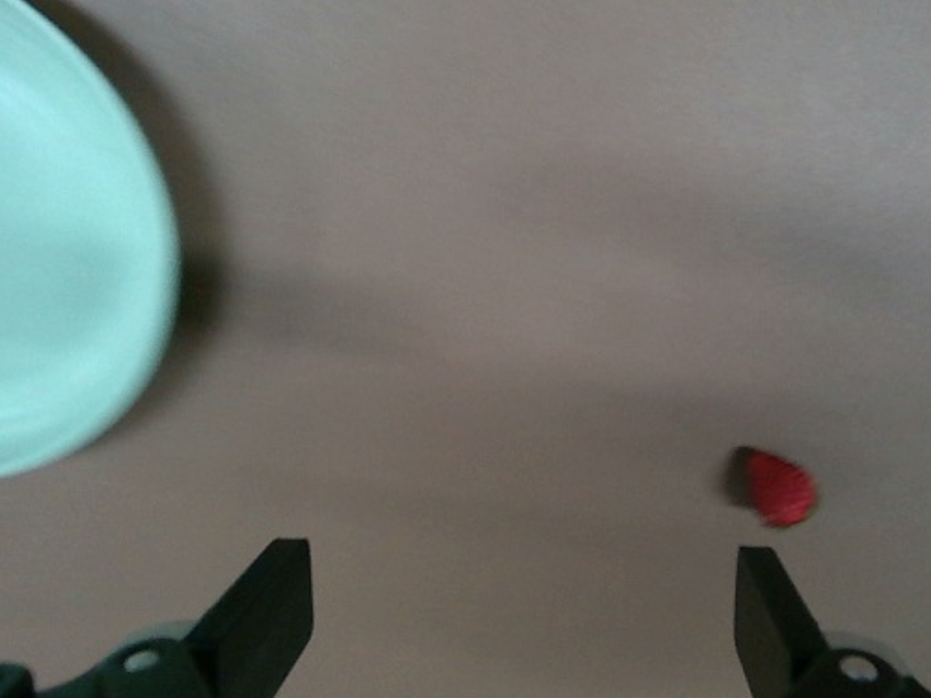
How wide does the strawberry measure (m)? 0.031
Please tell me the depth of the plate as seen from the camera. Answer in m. 0.279
